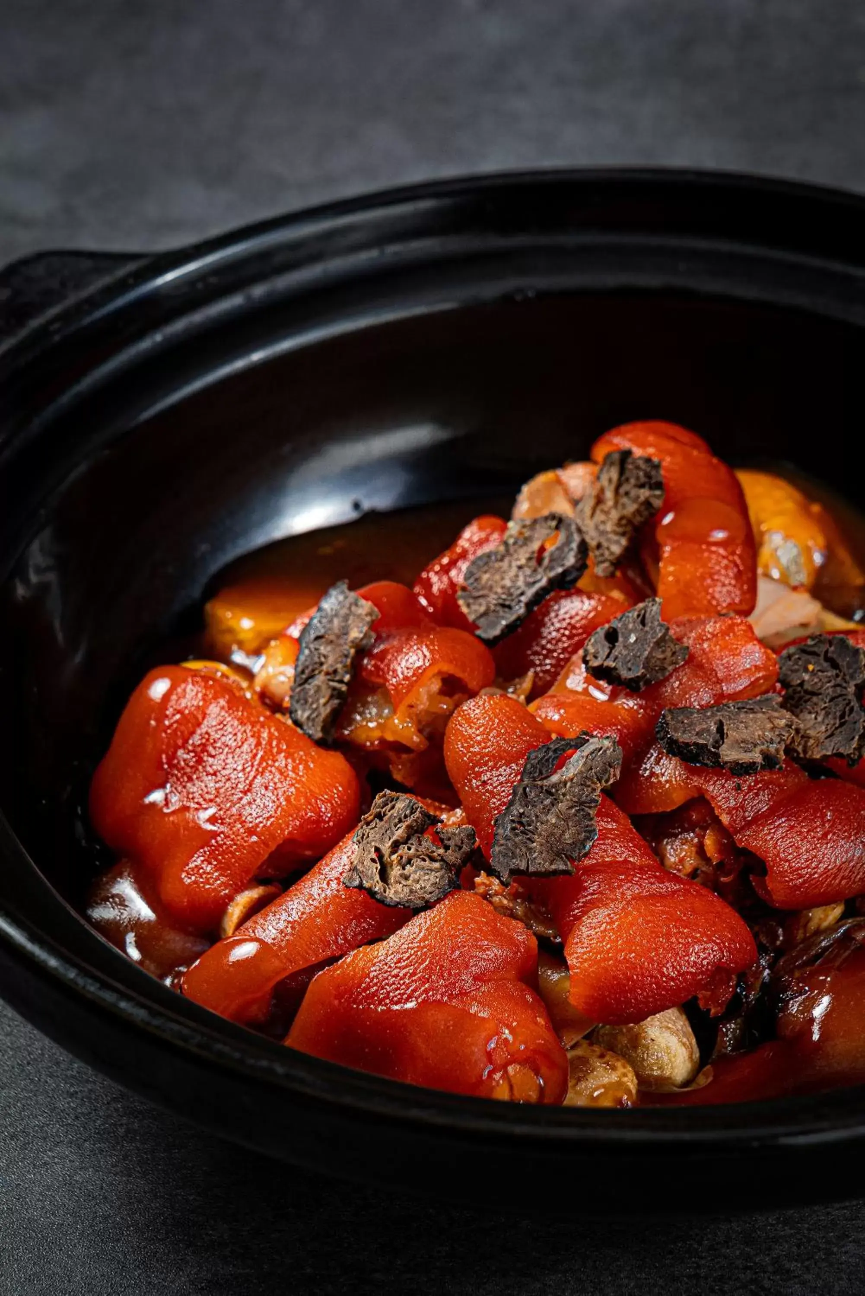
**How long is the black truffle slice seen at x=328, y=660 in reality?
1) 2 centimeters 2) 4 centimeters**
2

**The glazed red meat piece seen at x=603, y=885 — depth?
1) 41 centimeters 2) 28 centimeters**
1

